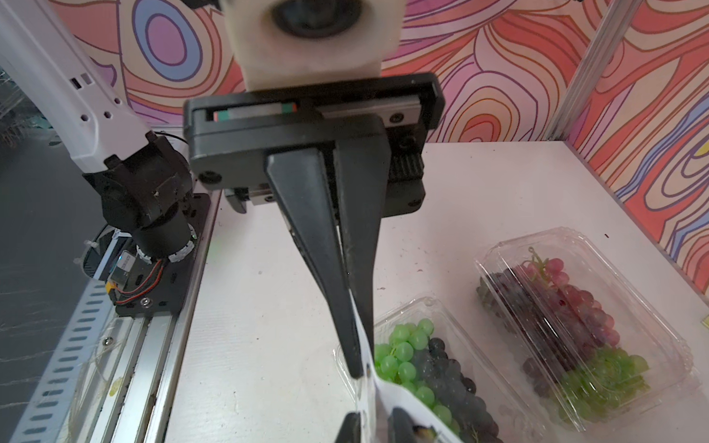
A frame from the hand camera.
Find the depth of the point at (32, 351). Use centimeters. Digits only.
36.6
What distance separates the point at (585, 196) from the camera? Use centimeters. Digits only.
59.1
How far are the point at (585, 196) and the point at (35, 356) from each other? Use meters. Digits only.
0.838
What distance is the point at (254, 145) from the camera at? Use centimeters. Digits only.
12.6
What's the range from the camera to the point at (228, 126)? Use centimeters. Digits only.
12.9
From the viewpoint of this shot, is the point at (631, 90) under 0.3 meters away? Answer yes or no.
no
